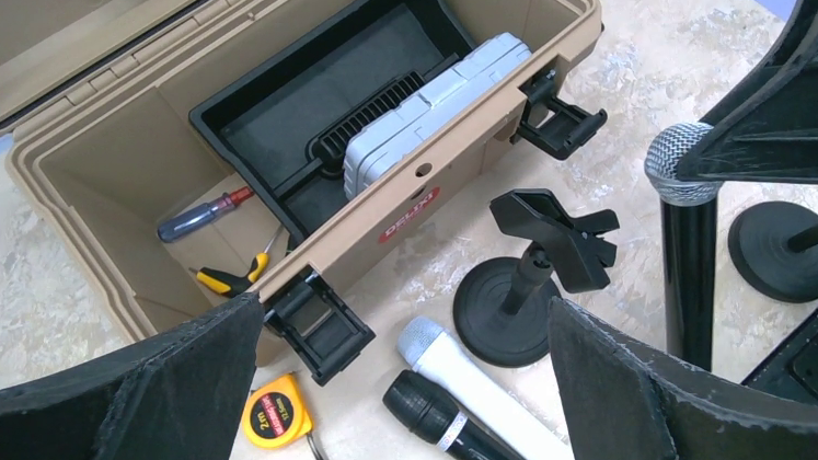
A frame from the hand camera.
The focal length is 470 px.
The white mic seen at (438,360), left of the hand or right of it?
Aligning the TCP with the white mic seen at (438,360) requires a shift to the right.
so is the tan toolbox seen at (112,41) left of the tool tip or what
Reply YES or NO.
YES
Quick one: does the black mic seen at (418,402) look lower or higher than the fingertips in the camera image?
In the camera image, the black mic seen at (418,402) appears lower than the fingertips.
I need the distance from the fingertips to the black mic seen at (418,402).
The black mic seen at (418,402) lies roughly 0.287 m from the fingertips.
